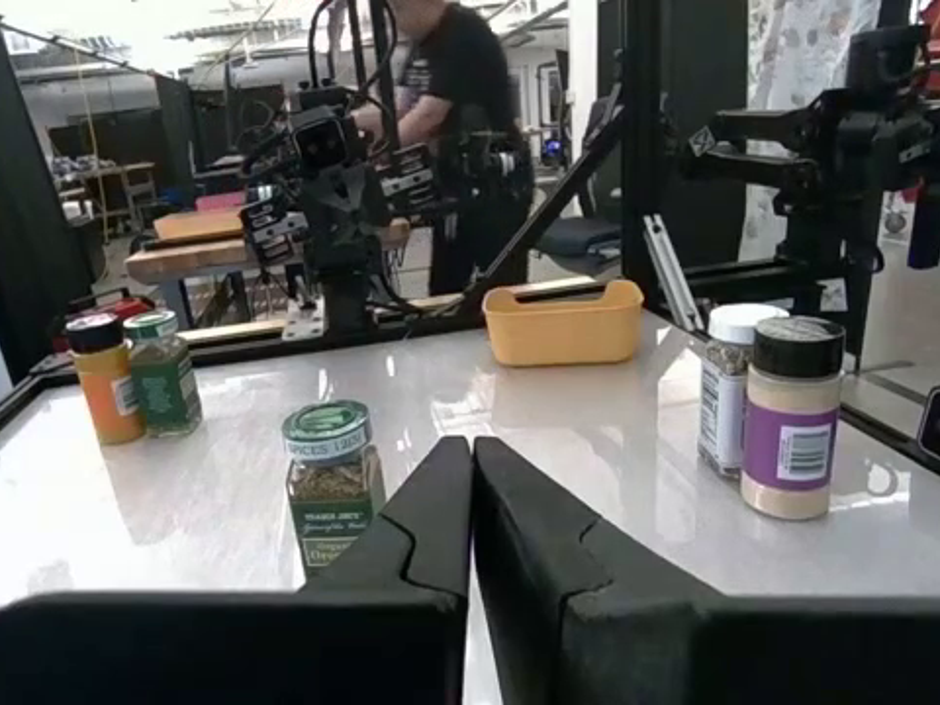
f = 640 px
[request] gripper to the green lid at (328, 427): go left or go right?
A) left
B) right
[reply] A
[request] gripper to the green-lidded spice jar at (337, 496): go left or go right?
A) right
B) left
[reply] B
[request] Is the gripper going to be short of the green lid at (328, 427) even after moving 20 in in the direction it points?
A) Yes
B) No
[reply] B
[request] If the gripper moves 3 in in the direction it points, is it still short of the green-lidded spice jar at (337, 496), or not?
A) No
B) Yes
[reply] B
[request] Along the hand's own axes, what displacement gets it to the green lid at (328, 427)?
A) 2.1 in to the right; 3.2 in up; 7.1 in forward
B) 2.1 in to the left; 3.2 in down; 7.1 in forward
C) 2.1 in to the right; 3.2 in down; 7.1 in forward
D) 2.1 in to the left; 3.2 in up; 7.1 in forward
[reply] B
